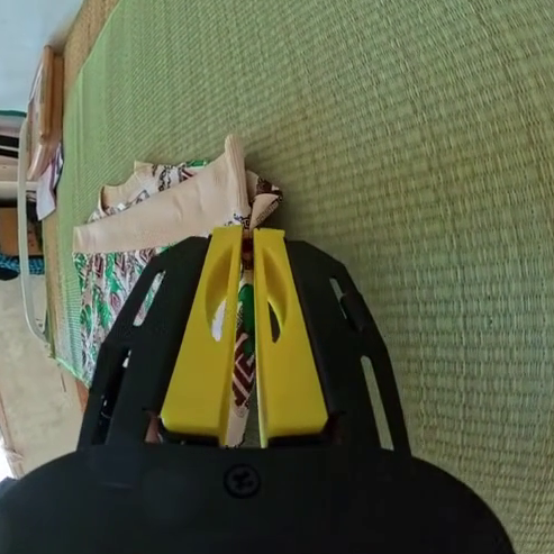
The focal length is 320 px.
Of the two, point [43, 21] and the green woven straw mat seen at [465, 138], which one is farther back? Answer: point [43, 21]
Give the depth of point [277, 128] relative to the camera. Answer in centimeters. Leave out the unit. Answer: 26.4
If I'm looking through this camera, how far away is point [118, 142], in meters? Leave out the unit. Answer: 0.515
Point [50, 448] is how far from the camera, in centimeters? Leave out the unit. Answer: 302.2
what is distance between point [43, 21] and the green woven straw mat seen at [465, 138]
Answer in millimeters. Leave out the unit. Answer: 1382
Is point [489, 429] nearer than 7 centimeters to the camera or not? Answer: no
